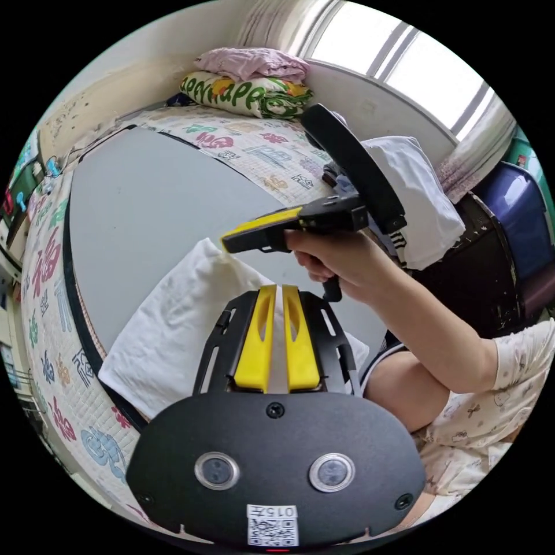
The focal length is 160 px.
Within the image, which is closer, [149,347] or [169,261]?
[149,347]

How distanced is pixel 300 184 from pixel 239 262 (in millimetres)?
507

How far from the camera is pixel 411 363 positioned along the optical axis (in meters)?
0.286

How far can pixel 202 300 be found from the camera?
32.1 centimetres

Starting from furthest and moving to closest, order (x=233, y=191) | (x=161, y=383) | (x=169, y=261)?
(x=233, y=191) → (x=169, y=261) → (x=161, y=383)

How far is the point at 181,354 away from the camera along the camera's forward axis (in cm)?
27.5

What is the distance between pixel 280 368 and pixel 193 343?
0.186 meters

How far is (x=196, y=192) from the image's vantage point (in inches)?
17.86

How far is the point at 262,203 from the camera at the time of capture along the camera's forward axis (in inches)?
19.63

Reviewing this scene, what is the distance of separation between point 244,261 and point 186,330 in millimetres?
205

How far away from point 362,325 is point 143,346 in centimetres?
54.6

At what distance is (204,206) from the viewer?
1.444ft

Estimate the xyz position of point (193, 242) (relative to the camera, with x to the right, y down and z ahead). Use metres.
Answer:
(-0.226, -0.109, 0.389)

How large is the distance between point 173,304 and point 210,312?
0.084m

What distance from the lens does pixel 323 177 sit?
700 millimetres

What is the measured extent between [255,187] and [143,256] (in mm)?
436

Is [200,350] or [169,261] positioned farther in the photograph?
[169,261]

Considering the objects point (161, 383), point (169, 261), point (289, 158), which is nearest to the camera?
point (161, 383)

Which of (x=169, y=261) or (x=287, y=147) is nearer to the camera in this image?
(x=169, y=261)

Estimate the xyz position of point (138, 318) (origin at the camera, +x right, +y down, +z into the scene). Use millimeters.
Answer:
(-297, 72, 261)

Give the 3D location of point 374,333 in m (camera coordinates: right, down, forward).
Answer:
(0.286, 0.148, 0.425)

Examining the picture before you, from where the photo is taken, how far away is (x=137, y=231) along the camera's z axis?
35.6cm

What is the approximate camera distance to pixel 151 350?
0.827 ft
